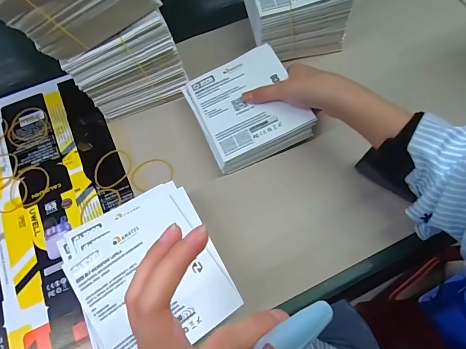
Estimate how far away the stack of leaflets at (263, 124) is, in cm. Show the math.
Edges: (216, 163), (314, 114)
Actual size ≈ 12.9 cm
Size in the image = √((314 - 216)² + (163 - 114)²) = 110 px
Focal length ≈ 320 px
Distance from the camera = focal length × actual size / size in the image = 320 × 12.9 / 110 = 37.5 cm
